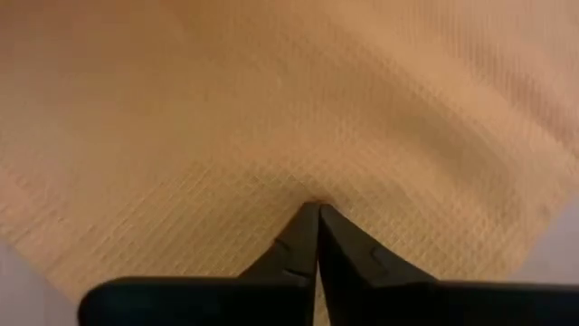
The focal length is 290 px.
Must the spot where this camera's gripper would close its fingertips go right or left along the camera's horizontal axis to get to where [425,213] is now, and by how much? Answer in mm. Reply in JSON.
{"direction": "right", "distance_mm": 40}

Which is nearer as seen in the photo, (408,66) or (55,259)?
(55,259)

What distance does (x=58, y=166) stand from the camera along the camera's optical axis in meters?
0.099

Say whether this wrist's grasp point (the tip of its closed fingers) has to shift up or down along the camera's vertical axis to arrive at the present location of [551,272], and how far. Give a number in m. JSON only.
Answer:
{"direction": "down", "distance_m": 0.023}

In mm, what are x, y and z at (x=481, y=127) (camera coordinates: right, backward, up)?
(76, -117, 15)

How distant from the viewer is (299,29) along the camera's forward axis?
0.117 m

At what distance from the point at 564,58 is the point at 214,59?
0.494ft

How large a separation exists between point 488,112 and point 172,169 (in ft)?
0.412

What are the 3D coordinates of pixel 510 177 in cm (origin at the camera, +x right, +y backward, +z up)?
(8.7, -11.6, -0.5)

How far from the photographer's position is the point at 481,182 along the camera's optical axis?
11.5 centimetres

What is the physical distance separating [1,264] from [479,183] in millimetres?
168

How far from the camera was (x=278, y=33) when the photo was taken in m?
0.116

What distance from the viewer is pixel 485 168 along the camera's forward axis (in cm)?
11.5

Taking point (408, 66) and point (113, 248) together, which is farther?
point (408, 66)

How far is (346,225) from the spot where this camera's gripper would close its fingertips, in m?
0.024

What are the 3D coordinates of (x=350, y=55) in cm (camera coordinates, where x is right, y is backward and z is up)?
(2.4, -11.7, 4.4)

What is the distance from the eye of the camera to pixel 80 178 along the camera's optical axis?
0.099 meters

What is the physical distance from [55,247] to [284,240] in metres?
0.078

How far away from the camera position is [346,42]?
11.8 cm

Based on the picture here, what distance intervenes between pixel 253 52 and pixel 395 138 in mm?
64

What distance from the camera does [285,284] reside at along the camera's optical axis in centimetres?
3.5

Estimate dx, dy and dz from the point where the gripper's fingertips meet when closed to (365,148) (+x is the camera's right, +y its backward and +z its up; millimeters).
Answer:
(18, -3, 25)

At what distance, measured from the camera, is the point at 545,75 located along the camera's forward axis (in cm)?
12.5

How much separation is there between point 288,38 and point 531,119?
0.349 ft

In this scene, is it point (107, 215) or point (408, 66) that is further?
point (408, 66)
